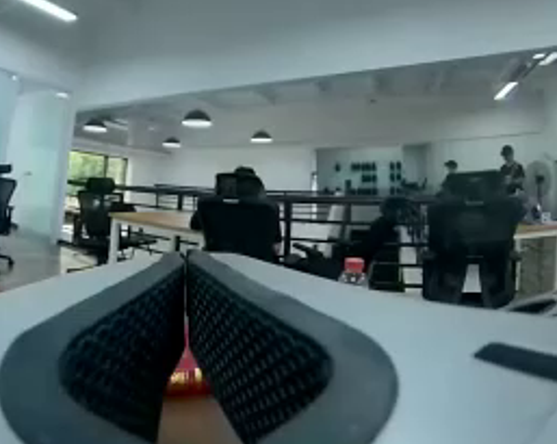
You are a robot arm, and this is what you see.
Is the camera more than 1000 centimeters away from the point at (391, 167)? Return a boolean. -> False
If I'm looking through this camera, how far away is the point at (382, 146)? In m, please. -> 6.186 meters from the camera.
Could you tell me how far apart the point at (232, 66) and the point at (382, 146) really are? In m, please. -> Roughly 3.795 meters.
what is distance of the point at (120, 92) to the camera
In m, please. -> It's about 3.768 meters away.
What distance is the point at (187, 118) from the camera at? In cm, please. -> Maybe 506.7 centimeters.
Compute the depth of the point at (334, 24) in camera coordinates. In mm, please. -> It's 2875 millimeters away.
